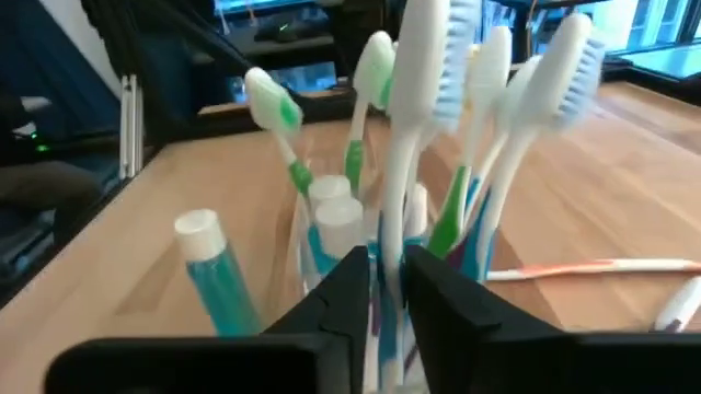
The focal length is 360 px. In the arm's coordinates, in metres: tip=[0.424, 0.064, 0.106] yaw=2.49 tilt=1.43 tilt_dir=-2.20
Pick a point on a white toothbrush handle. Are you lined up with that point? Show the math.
White toothbrush handle: at (410, 134)
Where the gripper would land, going straight down: (392, 257)
Gap right in the image ≈ 0.009 m
Gap up in the image ≈ -0.003 m
Image right, in the arm's axes = (cos(yaw), sin(yaw)) = (cos(2.49), sin(2.49)) = (-0.795, 0.606)
Image up, in the arm's axes = (-sin(yaw), cos(yaw)) = (-0.606, -0.795)
Move = gap right * image right + gap up * image up = 0.009 * (-0.795, 0.606) + (-0.003) * (-0.606, -0.795) = (-0.005, 0.008) m
Target = tip + move = (0.424, 0.064) + (-0.005, 0.008) = (0.419, 0.072) m
Distance to move = sqrt((-0.005)^2 + 0.008^2) = 0.009 m
Lined up (within 0.02 m)? 0.009 < 0.02, so yes
